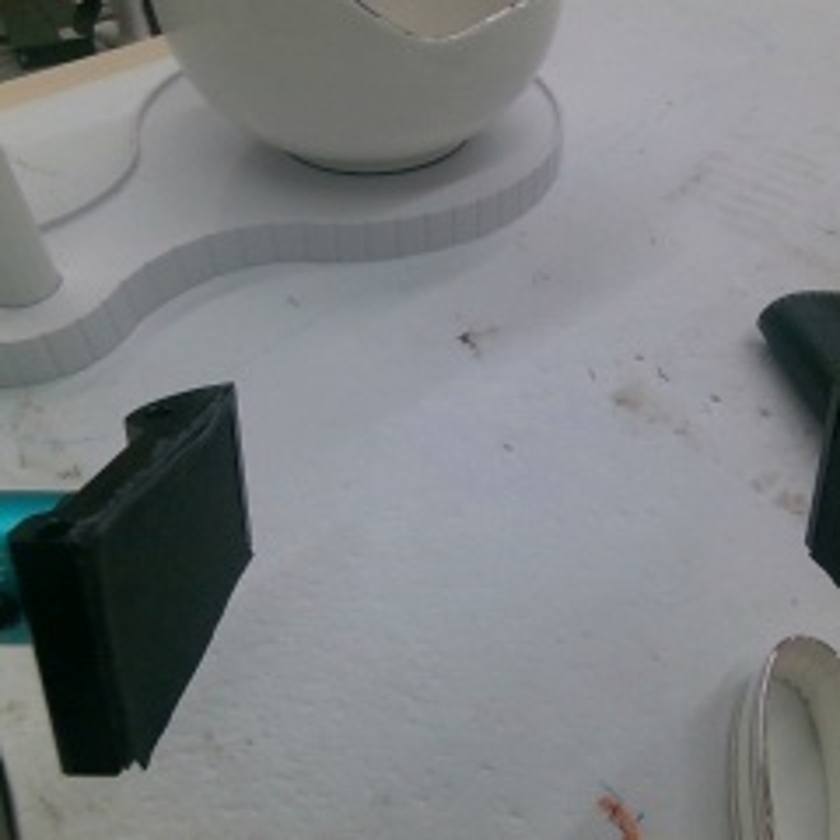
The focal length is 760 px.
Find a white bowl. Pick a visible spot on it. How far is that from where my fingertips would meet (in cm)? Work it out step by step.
Where the fingertips would meet: pixel (527, 470), depth ~ 11.4 cm
White bowl: pixel (362, 82), depth ~ 21.9 cm
Forward = object depth - fingertip depth = 21.9 - 11.4 = 10.5 cm
Right of the fingertips ~ -3.9 cm
Down from the fingertips ~ -10.5 cm
Distance = sqrt(forward**2 + right**2 + down**2) = sqrt(10.5**2 + (-3.9)**2 + (-10.5)**2) = 15.4 cm
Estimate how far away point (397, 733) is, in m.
0.15
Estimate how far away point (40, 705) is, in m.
0.15
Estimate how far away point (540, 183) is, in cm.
28.4
